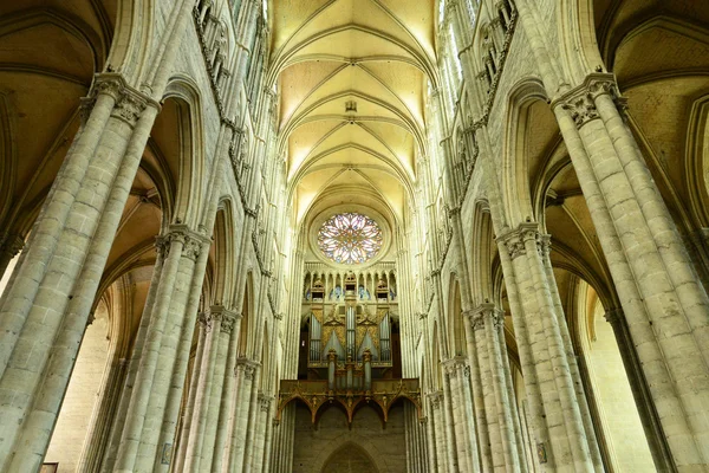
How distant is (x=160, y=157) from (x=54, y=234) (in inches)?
255

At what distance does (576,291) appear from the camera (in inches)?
783

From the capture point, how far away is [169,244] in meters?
9.91

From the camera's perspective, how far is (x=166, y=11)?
890 cm

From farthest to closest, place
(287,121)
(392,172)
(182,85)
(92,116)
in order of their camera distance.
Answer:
(392,172) → (287,121) → (182,85) → (92,116)

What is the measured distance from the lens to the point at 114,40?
7816 mm

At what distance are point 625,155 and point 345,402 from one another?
68.6ft

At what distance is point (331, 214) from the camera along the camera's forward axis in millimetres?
33969

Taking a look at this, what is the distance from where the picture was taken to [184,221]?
10.2 metres

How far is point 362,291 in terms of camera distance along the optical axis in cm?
3044

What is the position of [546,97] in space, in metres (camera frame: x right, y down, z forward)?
(3.58, -2.59, 9.48)

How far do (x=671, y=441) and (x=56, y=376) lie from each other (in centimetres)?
647

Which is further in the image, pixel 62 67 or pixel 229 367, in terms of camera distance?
pixel 229 367

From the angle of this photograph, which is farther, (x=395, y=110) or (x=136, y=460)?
(x=395, y=110)

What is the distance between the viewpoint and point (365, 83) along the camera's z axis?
2486 cm

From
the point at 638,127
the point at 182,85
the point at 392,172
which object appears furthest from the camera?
the point at 392,172

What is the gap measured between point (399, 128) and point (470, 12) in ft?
39.2

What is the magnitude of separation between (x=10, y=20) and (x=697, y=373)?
1302cm

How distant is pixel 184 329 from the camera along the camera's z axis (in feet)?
30.9

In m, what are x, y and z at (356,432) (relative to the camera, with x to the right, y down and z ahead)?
(0.09, 10.00, 25.98)

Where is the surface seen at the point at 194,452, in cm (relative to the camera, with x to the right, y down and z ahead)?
(-345, 465, 1096)

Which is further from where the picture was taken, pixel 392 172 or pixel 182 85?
pixel 392 172

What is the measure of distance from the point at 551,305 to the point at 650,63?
247 inches
